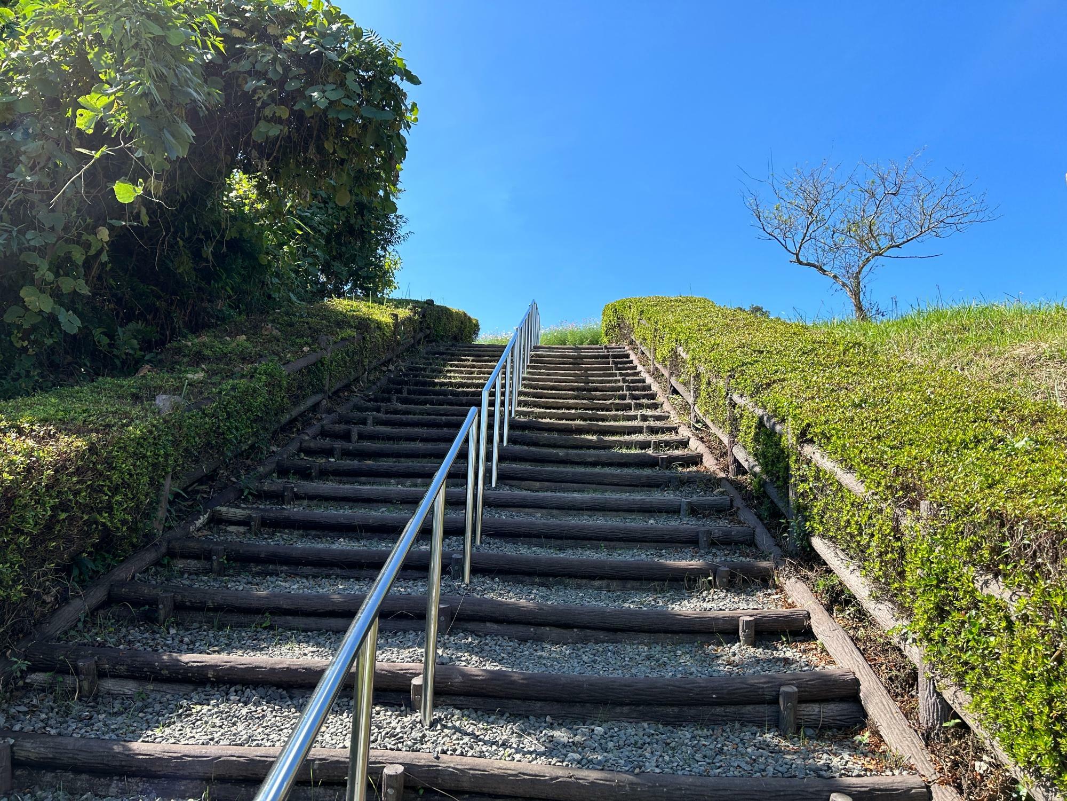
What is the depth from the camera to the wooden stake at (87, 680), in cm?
348.0
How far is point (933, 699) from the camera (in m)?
3.035
